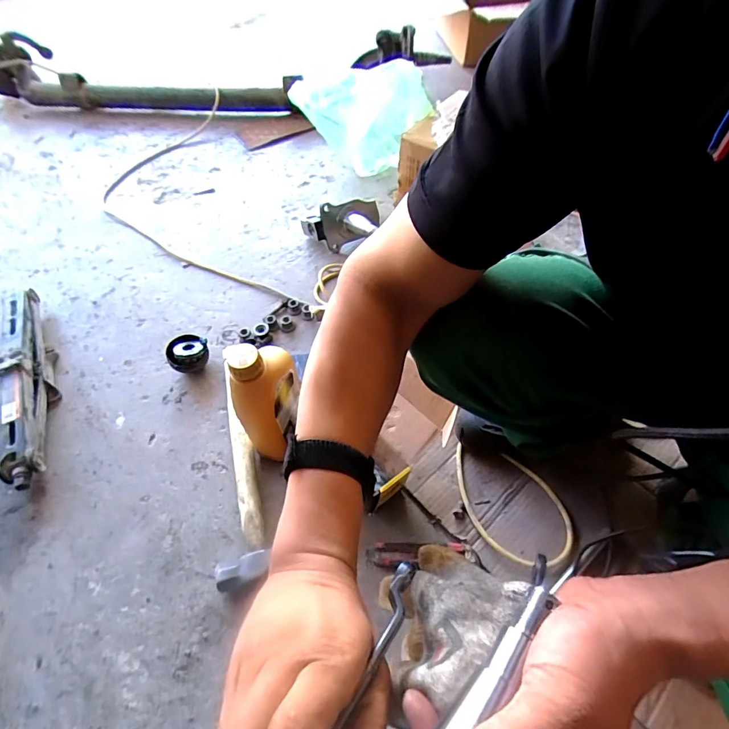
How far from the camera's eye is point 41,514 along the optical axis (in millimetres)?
630

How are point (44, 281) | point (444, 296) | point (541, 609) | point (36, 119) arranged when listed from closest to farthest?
point (541, 609) → point (444, 296) → point (44, 281) → point (36, 119)

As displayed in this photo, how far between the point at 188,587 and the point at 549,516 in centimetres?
51.6

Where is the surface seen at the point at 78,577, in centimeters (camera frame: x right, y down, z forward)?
(-40.1, 29.8, 58.5)

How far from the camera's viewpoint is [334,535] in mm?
289

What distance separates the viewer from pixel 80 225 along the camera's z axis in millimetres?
998

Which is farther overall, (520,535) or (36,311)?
(36,311)

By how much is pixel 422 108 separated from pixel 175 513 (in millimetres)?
1052

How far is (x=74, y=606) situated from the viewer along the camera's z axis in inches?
22.21

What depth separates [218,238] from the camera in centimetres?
97.7

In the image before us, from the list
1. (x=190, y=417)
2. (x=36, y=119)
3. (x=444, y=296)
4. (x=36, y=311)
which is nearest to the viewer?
(x=444, y=296)

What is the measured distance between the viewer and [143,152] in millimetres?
1178

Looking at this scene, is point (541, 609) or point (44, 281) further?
point (44, 281)

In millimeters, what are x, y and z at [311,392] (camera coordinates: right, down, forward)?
(-41, 22, 328)

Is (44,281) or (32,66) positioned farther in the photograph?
(32,66)

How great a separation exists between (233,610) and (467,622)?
42.1cm

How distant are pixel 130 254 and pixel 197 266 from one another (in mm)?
163

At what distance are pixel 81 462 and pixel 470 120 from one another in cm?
74.0

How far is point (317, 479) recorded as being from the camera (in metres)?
0.300

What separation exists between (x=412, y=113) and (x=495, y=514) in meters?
0.959

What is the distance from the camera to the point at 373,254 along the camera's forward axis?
0.326 m

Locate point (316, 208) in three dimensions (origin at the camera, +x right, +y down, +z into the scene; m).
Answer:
(-0.120, -0.391, 1.044)

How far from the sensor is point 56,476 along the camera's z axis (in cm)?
66.4
